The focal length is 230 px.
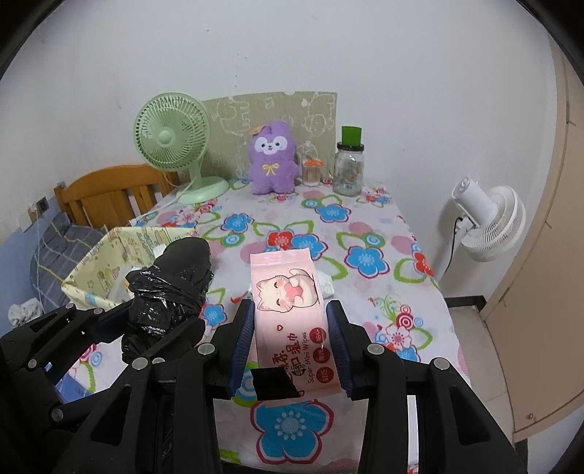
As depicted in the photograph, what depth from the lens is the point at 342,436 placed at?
0.167 metres

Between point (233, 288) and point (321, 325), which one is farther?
point (233, 288)

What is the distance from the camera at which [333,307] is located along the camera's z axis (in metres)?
0.111

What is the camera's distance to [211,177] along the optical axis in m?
0.701

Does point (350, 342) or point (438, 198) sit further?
point (438, 198)

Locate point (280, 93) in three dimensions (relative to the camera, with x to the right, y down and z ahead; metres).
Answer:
(-0.028, -0.465, 0.551)

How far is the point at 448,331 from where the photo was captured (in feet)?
0.823

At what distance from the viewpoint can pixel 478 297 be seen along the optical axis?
1.013 metres

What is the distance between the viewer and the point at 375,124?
1.900 feet

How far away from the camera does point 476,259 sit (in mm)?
553

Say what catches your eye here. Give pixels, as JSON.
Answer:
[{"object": "white floor fan", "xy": [489, 222]}]

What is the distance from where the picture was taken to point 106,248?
0.982ft

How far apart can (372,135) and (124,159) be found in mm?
941

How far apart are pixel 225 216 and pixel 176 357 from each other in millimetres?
453

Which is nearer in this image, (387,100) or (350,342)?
(350,342)

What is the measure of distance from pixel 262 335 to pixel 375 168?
2.292 ft

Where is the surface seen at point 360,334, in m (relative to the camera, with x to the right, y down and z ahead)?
(0.030, 0.037, 0.090)

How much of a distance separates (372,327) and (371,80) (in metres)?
0.654
